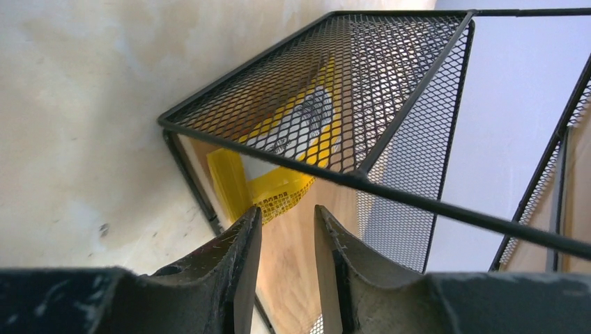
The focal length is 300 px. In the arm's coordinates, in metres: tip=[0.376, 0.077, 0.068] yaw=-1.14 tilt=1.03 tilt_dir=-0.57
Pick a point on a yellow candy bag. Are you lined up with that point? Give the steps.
Yellow candy bag: pixel (279, 188)
Spot straight below the gripper: (246, 195)
Gap right in the image: about 0.016 m
Gap up in the image: about 0.001 m
Image right, in the arm's axes = (cos(yaw), sin(yaw)) = (cos(-1.14), sin(-1.14)) = (0.418, -0.909)
Image up, in the arm's axes = (-sin(yaw), cos(yaw)) = (0.909, 0.418)
Move = gap right * image right + gap up * image up = 0.016 * (0.418, -0.909) + 0.001 * (0.909, 0.418) = (0.008, -0.014) m
New position = tip + move = (0.376, 0.077) + (0.008, -0.014) = (0.384, 0.063) m
Length of the move = sqrt(0.008^2 + (-0.014)^2) = 0.016 m
Lined up (within 0.02 m)? 0.016 < 0.02, so yes
